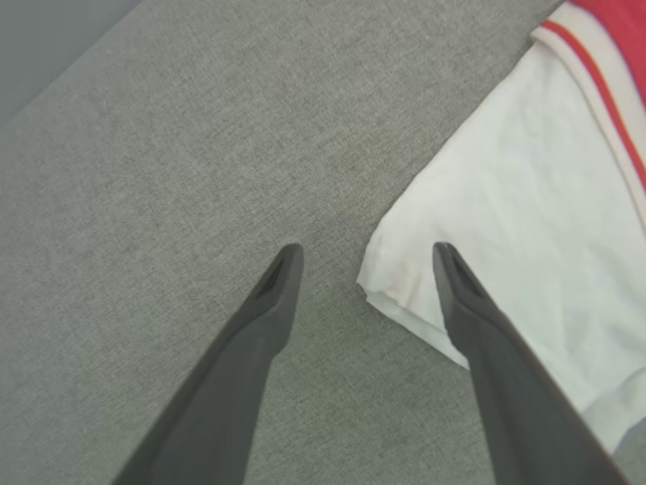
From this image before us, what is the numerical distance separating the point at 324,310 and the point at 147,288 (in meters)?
0.084

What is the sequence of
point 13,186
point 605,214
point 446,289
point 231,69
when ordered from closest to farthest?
point 446,289 < point 605,214 < point 231,69 < point 13,186

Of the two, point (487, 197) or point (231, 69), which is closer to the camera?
point (487, 197)

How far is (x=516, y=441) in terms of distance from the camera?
5.2 cm

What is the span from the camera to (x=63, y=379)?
0.171 metres

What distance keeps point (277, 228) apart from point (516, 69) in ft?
0.391

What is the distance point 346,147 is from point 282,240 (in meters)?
0.049

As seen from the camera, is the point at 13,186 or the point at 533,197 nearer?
the point at 533,197

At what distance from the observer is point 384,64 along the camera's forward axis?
0.135 m

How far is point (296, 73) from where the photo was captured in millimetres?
144

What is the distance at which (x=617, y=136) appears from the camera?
11.4cm

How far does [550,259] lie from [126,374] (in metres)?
0.195

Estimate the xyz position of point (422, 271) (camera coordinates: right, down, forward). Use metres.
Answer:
(0.041, 0.012, 0.130)

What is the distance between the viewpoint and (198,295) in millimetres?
153

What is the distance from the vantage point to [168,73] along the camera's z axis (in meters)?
0.159

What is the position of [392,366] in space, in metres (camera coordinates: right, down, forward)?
(0.029, 0.052, 0.138)

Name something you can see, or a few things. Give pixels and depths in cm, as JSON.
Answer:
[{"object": "white sleeve", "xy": [530, 236], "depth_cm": 12.3}]

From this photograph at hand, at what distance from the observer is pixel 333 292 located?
0.462 feet
